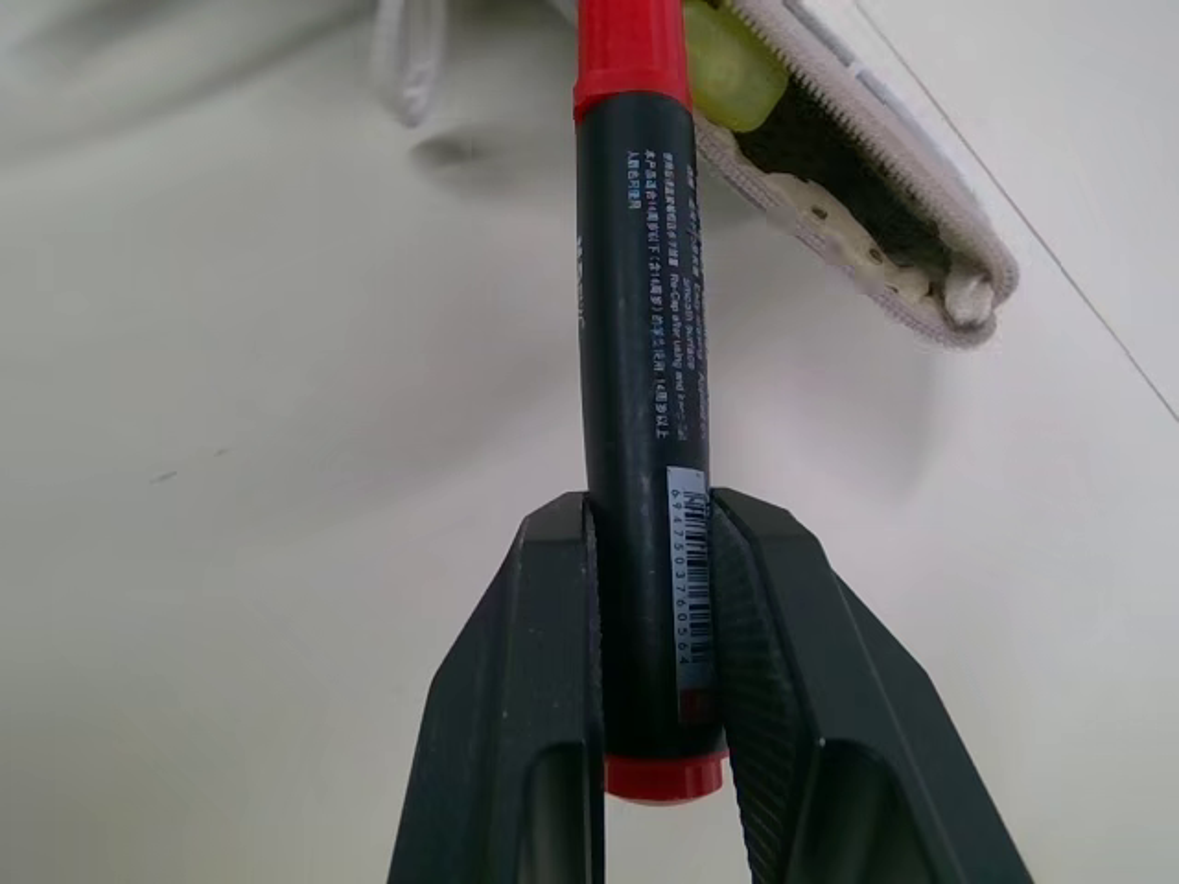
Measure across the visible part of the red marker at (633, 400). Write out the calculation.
Physical span: about 1.6 cm
Edges: (582, 403), (707, 397)
Span in pixels = sqrt((707 - 582)^2 + (403 - 397)^2) = 125 px
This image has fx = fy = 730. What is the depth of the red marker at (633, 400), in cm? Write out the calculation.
Depth = focal length * physical span / span in pixels = 730 * 1.6 / 125 = 9.3 cm
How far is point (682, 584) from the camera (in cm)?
8.4
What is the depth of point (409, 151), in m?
0.187
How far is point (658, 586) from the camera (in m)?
0.084
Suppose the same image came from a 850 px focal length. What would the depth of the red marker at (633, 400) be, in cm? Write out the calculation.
Depth = focal length * physical span / span in pixels = 850 * 1.6 / 125 = 10.9 cm
